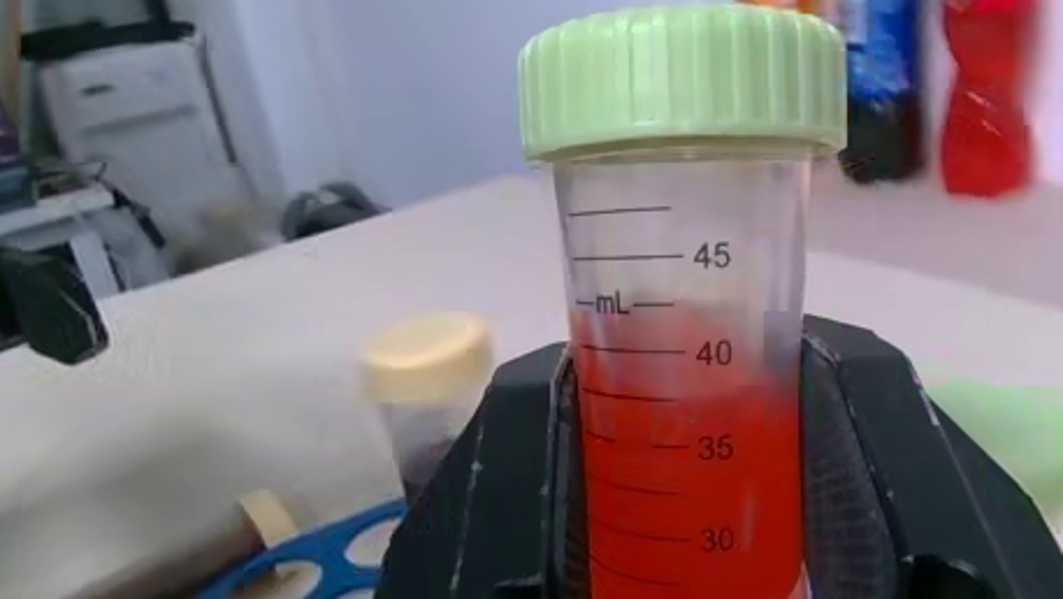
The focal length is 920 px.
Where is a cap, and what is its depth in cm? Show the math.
Pixel: (704, 70)
Endpoints: (520, 85), (842, 75)
Size in pixels = √((842 − 520)² + (85 − 75)²) = 322 px
Actual size ≈ 3.0 cm
Distance from the camera = focal length × actual size / size in pixels = 920 × 3.0 / 322 = 8.6 cm
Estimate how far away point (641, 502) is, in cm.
9.2
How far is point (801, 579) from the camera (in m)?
0.10
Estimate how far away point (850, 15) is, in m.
0.66
